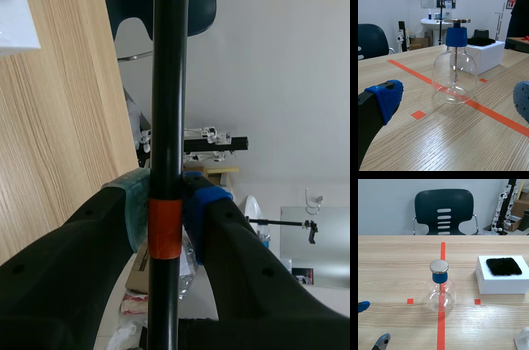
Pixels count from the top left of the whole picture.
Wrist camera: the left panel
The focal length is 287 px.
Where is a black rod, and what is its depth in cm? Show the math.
Location: (168, 109)
Endpoints: (150, 174), (181, 175)
Apparent span = √((181 - 150)² + (175 - 174)²) = 31 px
Actual span ≈ 1.2 cm
Distance from the camera = focal length × actual span / apparent span = 287 × 1.2 / 31 = 11.1 cm
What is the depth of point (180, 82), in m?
0.107
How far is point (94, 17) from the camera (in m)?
0.459
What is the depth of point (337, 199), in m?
2.178
